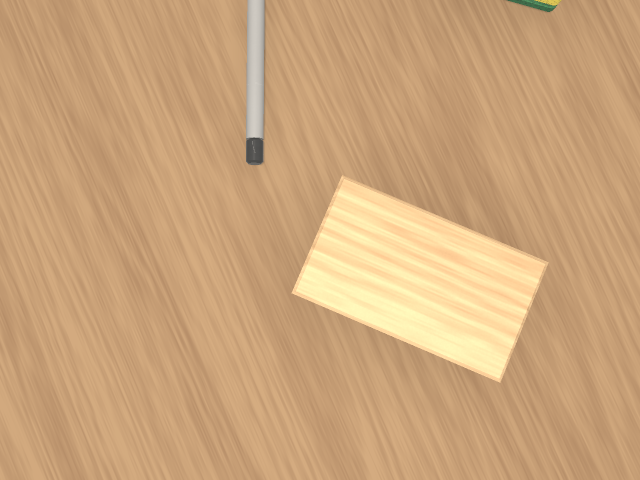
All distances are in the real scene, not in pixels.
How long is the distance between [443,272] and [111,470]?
0.560ft

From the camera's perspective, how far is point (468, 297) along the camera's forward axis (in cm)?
26.5

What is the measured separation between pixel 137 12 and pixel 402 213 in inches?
6.22

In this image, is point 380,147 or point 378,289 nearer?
point 378,289

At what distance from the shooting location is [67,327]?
0.972 ft

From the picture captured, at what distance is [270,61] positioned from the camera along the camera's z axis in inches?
12.03

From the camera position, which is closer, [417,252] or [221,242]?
[417,252]

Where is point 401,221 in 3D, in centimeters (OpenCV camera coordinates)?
(3.3, -0.8, 26.7)

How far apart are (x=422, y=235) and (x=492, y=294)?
0.037 m

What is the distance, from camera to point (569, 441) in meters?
0.293

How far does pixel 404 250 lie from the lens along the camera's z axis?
0.872 ft

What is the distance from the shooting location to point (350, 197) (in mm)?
267

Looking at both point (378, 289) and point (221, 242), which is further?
point (221, 242)

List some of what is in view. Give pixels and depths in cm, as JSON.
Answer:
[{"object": "block", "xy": [420, 278], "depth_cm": 26.5}]

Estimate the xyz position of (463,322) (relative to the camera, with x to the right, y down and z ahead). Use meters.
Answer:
(0.058, 0.033, 0.264)

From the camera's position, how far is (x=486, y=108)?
0.999 feet

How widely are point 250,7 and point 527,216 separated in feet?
0.522

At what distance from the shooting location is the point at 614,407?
0.295 meters
